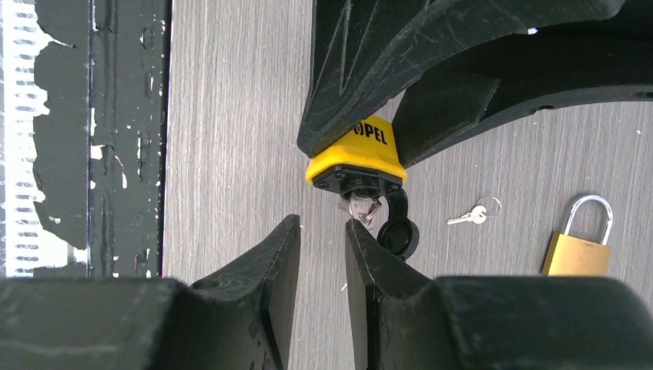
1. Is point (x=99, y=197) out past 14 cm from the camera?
yes
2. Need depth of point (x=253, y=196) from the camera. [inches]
around 12.5 in
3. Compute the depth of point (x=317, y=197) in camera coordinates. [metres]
around 0.326 m
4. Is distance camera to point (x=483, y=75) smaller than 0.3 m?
yes
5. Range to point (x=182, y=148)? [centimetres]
around 30.6 cm
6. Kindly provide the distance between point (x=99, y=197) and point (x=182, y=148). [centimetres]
around 8.7 cm
